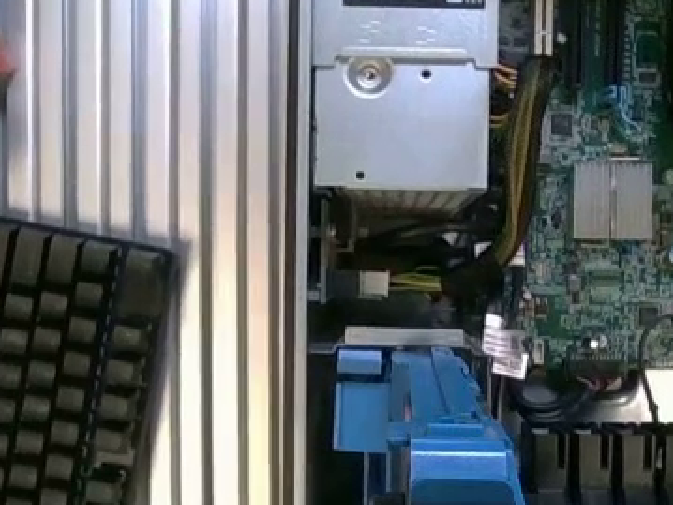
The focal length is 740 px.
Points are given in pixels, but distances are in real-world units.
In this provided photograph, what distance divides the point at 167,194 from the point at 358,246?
0.497 ft

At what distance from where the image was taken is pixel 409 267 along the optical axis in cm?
36.6

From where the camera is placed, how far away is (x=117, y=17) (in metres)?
0.45

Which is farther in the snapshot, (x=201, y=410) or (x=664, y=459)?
(x=201, y=410)

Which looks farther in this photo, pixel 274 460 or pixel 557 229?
pixel 274 460

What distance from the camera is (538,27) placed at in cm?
39.7

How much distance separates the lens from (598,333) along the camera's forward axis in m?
0.41

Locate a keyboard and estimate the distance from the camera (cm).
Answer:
(8, 453), 41.7 cm

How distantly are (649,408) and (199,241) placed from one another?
0.894ft

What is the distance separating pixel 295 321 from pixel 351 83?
8.8 cm

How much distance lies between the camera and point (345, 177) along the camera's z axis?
0.27 metres

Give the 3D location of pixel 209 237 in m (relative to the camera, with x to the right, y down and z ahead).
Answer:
(-0.075, -0.008, 0.447)

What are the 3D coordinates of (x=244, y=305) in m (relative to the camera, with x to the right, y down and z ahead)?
(-0.054, 0.032, 0.444)

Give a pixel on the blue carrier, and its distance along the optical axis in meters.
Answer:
[456, 489], 0.119 meters

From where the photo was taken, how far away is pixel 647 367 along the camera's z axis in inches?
15.84

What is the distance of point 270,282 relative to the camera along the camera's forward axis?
444 mm

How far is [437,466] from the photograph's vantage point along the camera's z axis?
4.85 inches

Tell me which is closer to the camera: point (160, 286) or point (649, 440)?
point (649, 440)

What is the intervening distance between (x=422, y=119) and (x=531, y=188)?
0.09 meters
